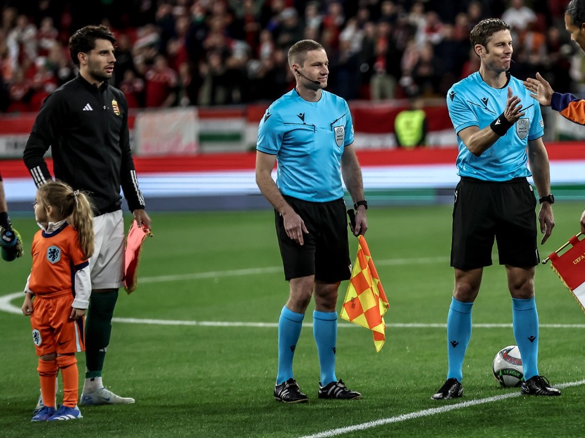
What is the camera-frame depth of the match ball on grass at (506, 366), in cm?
1533.6
